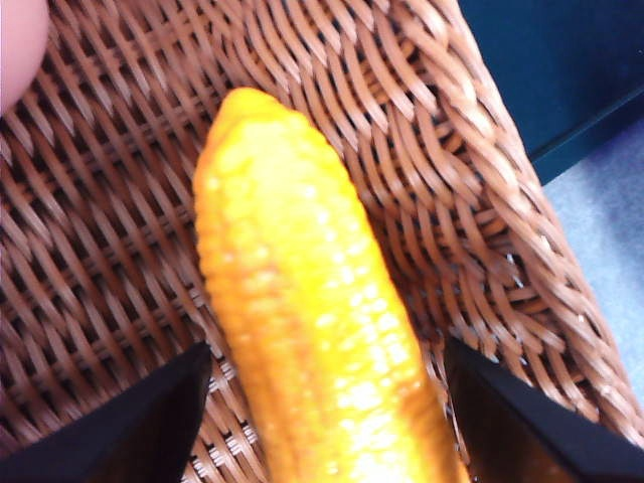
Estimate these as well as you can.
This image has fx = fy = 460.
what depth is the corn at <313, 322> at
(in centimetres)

Approx. 10.0 centimetres

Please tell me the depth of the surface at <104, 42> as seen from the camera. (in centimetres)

Approx. 12.5 centimetres

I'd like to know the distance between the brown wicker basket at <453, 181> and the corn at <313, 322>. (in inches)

Approx. 1.9 inches

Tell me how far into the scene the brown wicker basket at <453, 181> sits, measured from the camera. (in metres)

Approx. 0.110 metres

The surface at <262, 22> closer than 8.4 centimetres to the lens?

No

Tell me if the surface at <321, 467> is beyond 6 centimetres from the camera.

Yes

